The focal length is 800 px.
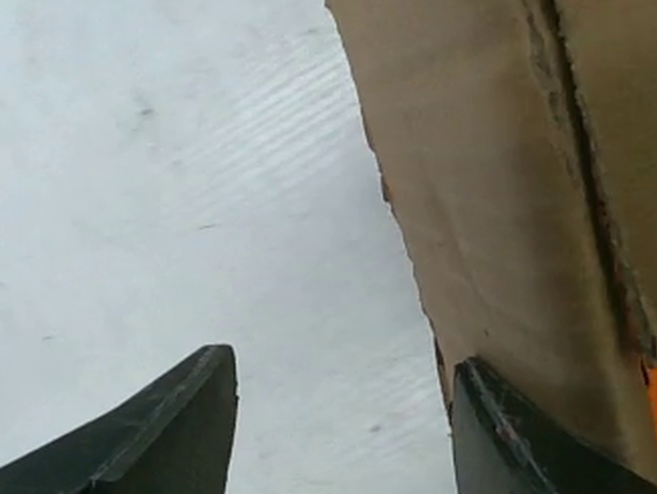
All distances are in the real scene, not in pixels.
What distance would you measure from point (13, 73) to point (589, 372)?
0.246m

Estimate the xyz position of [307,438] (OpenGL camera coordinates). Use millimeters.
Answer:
(-8, -75, -309)

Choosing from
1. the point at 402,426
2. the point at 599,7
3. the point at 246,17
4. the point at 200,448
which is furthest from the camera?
the point at 402,426

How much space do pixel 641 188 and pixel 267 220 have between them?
7.60 inches

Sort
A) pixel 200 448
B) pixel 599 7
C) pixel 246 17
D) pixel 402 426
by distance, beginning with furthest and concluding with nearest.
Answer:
pixel 402 426, pixel 246 17, pixel 200 448, pixel 599 7

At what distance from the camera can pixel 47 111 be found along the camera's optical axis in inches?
11.54

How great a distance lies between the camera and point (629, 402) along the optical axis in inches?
4.52

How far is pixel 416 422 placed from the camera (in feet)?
0.980

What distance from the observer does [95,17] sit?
0.920 ft

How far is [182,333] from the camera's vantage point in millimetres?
307

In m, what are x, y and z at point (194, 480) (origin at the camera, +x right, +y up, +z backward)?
(-0.020, -0.035, -0.119)

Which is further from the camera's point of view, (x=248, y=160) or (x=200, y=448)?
(x=248, y=160)

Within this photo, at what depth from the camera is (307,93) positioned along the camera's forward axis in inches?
10.78

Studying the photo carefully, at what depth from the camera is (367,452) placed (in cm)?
30.6

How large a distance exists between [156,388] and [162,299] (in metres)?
0.185

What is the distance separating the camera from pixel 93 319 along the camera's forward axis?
31.3 centimetres

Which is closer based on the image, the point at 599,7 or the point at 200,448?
the point at 599,7

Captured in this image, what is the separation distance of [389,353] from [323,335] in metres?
0.026

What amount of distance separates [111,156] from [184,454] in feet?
0.652

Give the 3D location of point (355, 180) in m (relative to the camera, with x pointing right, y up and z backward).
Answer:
(0.010, 0.023, -0.278)

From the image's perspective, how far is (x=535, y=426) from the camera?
10.2cm

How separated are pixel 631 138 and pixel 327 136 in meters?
0.177

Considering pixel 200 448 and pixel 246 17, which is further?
pixel 246 17
